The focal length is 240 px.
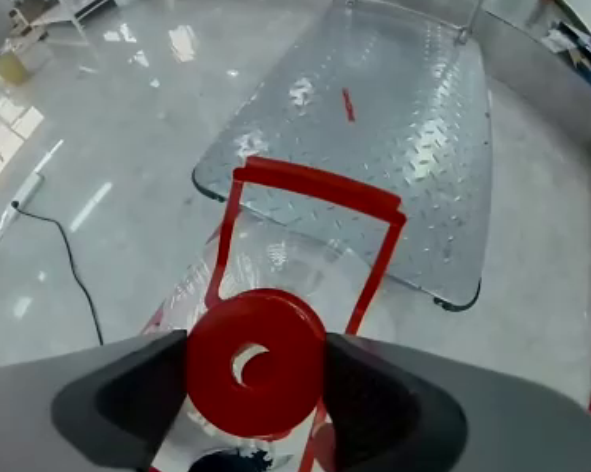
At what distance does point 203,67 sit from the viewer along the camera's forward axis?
875 mm

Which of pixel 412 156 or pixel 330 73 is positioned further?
pixel 330 73

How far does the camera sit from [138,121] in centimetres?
77.9

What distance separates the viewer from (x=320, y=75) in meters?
0.59

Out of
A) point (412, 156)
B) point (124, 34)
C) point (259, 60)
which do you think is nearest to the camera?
point (412, 156)

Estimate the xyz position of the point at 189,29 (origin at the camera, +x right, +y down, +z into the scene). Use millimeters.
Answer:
(-572, -1181, 1002)

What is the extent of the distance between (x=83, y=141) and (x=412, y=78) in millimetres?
1276

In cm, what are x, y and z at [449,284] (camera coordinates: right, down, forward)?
(29.4, 9.4, 42.8)

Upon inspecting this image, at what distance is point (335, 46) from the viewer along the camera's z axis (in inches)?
25.07

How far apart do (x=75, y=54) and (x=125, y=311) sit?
1929 mm

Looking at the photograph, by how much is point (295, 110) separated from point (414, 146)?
0.29 meters

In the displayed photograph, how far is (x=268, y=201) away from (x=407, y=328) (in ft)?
1.47

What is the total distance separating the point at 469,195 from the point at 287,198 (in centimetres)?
40.3

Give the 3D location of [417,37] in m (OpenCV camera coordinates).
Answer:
(0.466, -0.701, 0.675)

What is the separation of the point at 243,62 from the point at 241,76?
108 millimetres

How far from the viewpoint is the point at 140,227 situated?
0.65 meters

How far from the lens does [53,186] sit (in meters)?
0.69

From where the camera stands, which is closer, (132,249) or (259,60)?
(132,249)

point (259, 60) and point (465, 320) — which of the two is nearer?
point (465, 320)

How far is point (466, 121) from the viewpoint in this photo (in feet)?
1.79

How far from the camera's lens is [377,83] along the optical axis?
580 millimetres

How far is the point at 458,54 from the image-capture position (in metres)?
0.66

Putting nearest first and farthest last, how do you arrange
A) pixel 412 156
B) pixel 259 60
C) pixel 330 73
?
pixel 412 156 → pixel 330 73 → pixel 259 60
